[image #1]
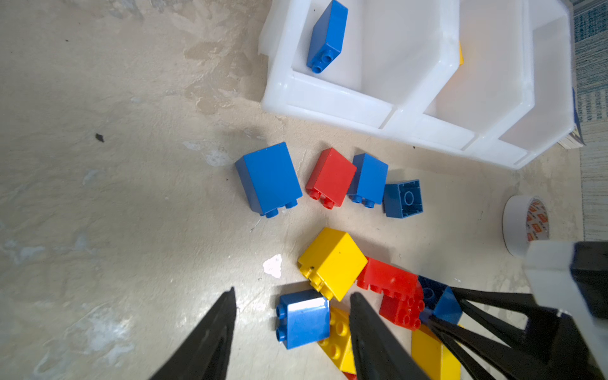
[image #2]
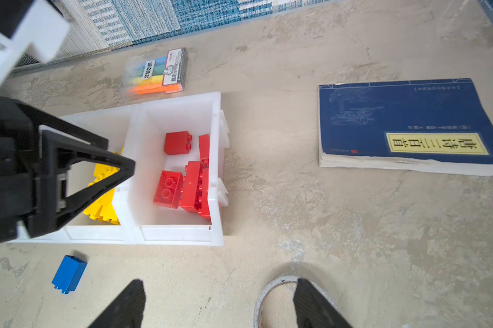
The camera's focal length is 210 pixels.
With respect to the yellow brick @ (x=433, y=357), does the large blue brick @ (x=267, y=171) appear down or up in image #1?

Up

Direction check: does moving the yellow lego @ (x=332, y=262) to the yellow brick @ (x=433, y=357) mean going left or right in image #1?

Right

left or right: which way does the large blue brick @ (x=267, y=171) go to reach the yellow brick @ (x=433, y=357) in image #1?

Right

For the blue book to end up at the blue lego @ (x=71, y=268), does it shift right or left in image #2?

Left

